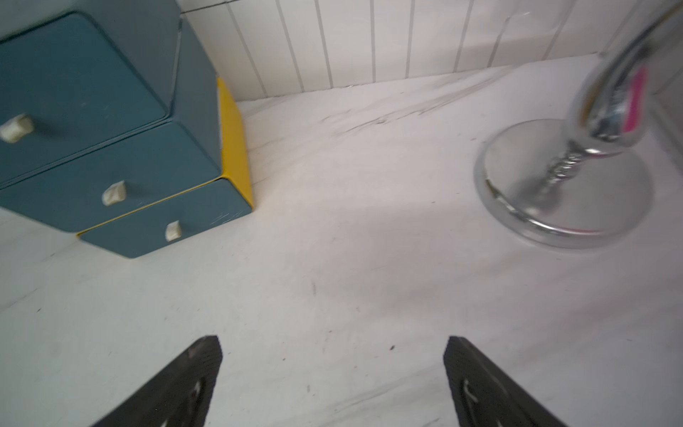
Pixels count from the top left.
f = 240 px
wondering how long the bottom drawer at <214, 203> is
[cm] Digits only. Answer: 17.9
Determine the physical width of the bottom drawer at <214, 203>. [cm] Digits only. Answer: 4.8
